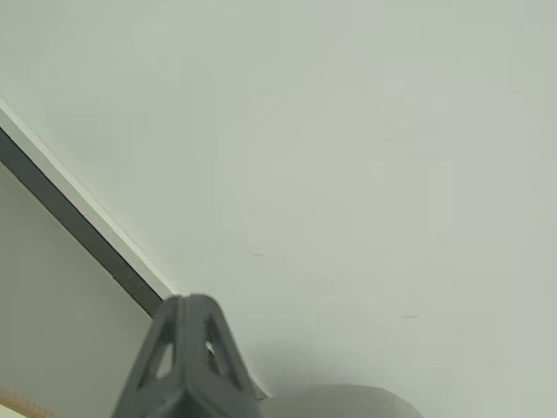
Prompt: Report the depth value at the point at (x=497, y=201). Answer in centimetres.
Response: I'd estimate 70 centimetres.

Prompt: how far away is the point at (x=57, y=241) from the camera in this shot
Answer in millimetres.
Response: Somewhere near 712 millimetres.

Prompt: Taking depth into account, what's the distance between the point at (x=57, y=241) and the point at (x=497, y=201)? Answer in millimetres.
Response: 590 millimetres

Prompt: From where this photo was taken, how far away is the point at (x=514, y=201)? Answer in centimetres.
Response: Depth: 70 centimetres.

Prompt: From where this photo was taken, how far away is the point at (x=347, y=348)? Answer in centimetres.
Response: Close to 82 centimetres.

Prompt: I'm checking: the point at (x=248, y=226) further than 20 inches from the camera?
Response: yes

